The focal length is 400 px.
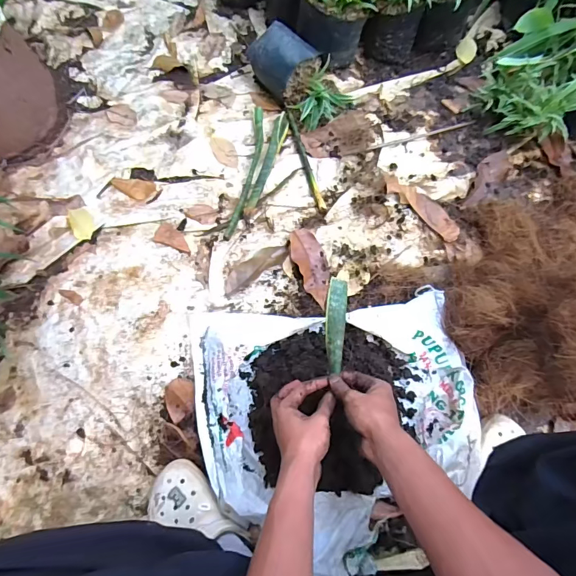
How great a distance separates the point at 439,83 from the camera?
0.90 meters

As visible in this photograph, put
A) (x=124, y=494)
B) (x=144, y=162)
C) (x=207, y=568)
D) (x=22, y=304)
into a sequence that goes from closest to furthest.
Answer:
(x=207, y=568), (x=124, y=494), (x=22, y=304), (x=144, y=162)

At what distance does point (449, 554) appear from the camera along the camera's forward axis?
0.33 m

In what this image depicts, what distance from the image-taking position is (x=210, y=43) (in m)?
0.92

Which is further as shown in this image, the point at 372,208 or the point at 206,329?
the point at 372,208

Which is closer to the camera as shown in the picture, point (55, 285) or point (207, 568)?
point (207, 568)

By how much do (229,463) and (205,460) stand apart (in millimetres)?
43

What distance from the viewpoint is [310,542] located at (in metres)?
0.39

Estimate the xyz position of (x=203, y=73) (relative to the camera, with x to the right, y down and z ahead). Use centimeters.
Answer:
(-18.9, -48.0, 88.9)

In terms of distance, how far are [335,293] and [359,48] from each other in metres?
0.67

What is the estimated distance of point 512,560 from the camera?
0.999 ft

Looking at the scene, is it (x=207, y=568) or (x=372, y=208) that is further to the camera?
(x=372, y=208)

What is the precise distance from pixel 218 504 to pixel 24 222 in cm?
63.3

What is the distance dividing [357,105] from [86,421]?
81.7 cm

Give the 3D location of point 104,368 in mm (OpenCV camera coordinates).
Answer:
(-312, 136, 673)

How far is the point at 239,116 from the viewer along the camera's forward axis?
856 mm

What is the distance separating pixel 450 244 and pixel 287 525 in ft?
1.90

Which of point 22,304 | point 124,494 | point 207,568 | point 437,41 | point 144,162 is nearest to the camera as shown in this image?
point 207,568

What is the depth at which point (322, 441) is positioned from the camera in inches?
18.59

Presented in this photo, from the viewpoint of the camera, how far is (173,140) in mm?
806

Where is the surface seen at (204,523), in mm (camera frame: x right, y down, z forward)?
(-117, 328, 553)

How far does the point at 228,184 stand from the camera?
78.1cm

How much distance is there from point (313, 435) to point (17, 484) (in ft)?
1.64
